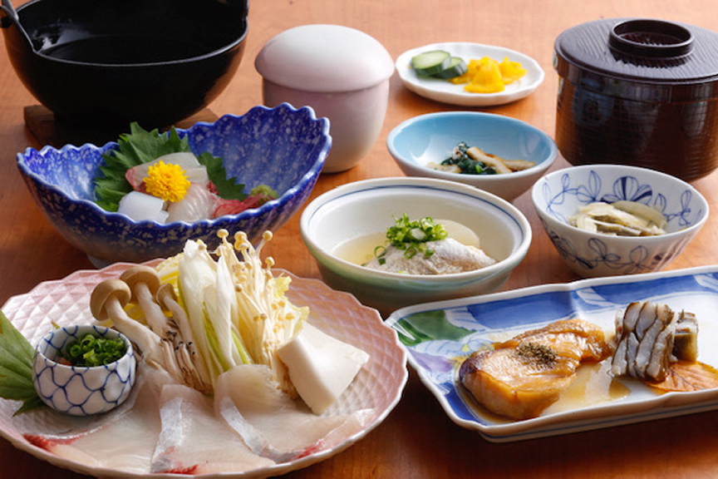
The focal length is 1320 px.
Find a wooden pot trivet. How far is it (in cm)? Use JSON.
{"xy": [83, 131], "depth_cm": 88.0}
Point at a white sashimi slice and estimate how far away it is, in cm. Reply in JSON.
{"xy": [281, 412], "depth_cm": 66.2}
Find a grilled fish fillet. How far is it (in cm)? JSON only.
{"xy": [532, 367], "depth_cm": 68.1}
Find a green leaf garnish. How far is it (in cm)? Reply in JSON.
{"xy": [149, 152], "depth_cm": 83.9}
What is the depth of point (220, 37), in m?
0.95
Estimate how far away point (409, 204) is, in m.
0.83
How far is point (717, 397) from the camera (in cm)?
68.1
